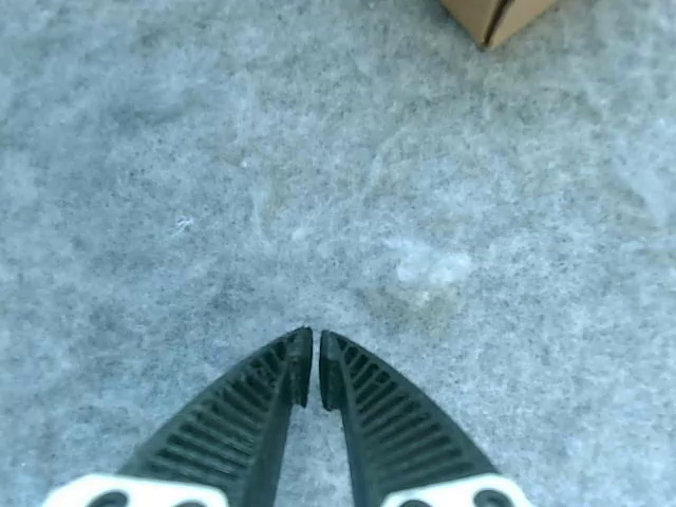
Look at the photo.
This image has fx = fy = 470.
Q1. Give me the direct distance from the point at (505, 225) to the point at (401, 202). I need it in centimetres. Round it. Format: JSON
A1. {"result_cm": 3}

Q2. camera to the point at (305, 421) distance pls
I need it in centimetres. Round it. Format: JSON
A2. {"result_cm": 13}

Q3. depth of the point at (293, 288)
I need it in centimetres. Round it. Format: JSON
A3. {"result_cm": 14}

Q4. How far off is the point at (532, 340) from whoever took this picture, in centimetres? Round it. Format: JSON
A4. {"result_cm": 14}

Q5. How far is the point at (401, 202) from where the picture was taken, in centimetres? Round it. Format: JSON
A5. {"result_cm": 14}

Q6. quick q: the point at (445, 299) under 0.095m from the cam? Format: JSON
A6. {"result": false}

